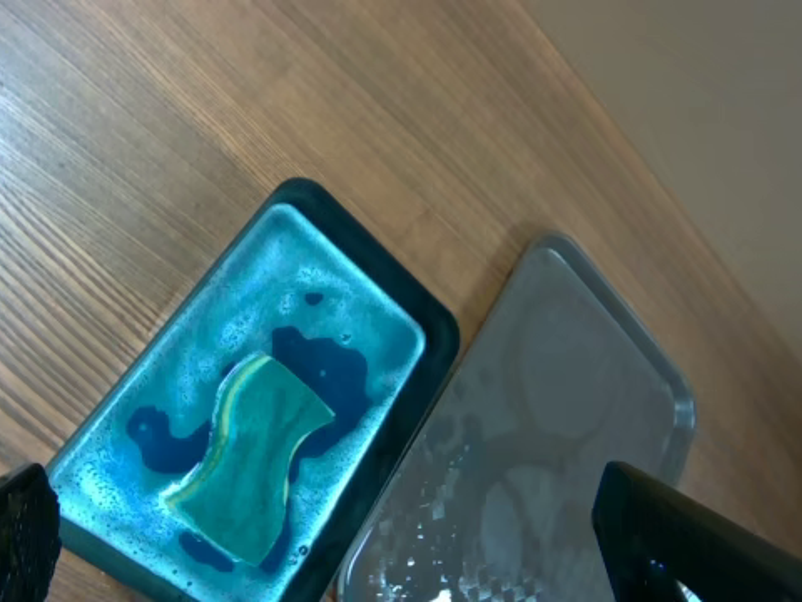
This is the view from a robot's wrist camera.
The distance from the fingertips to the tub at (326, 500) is 313 millimeters.
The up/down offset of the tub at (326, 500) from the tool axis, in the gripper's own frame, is 227 millimeters down.
